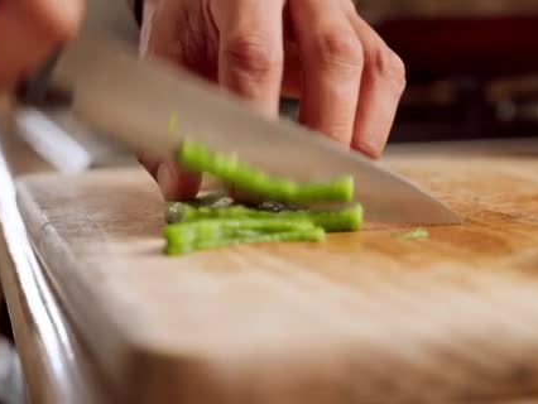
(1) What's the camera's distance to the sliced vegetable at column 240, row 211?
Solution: 57.0 centimetres
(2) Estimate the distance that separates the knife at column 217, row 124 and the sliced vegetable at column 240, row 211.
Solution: 3.6 centimetres
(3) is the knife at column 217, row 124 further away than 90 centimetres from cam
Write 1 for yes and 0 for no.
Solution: 0
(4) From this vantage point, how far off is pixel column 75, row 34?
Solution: 52.7 centimetres
